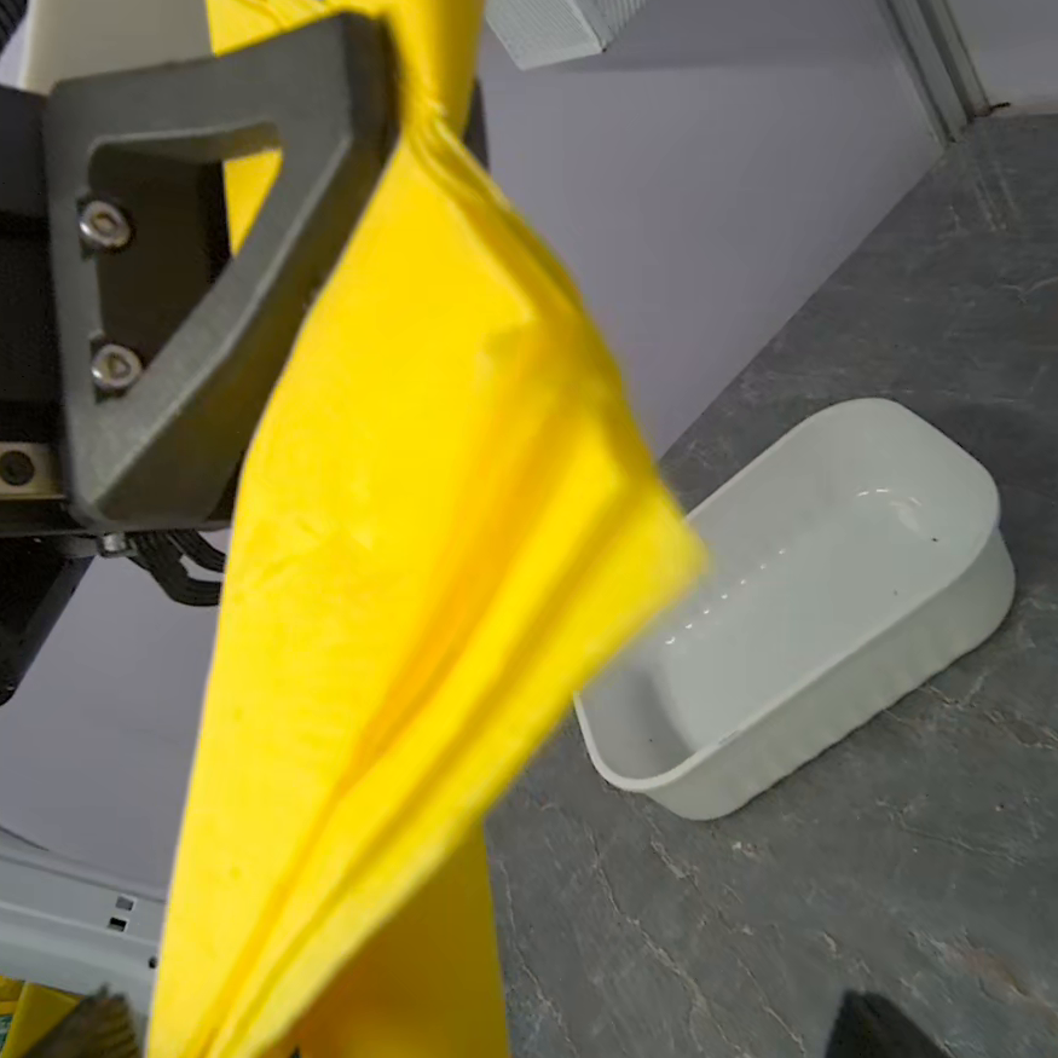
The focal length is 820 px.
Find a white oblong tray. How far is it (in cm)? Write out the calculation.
Pixel: (857, 580)
Edges: (709, 498), (861, 722)
Size in pixels = √((861 − 709)² + (722 − 498)²) = 271 px
True size ≈ 16.6 cm
Distance from the camera = focal length × true size ÷ size in pixels = 820 × 16.6 ÷ 271 = 50.2 cm
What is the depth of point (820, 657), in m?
0.48
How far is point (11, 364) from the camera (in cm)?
13.5
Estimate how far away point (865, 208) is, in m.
0.73
